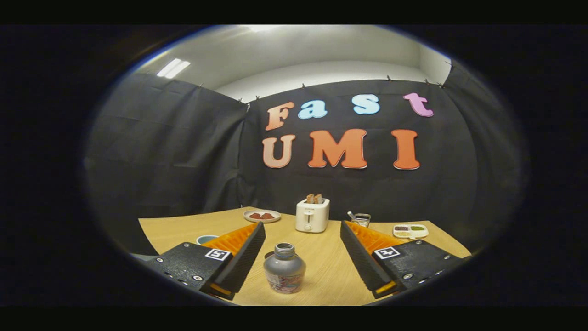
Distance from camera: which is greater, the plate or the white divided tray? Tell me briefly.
the plate
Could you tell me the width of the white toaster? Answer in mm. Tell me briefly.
Approximately 137 mm.
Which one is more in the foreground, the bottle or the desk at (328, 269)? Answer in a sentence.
The bottle is in front.
